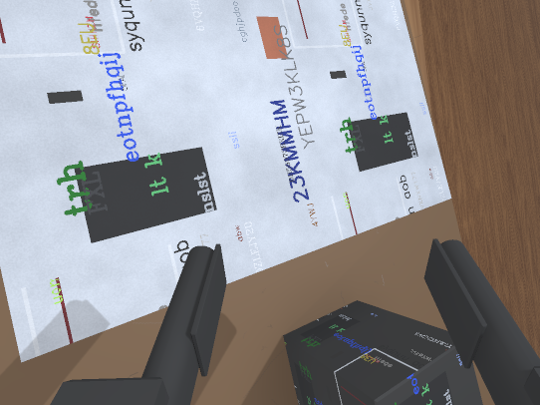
Where's the sheet of paper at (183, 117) relative to the claw, left or right?
Answer:
Left
Report the horizontal and vertical correction that brings the gripper in line with the box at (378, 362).
Answer:
2.7cm right, then 7.0cm down
How far forward must the end effector still travel before its fingertips draw level with the box?
Answer:
0.8cm
How far away along the pointing direction is the sheet of paper from the gripper fingertips?
Answer:
10.3cm
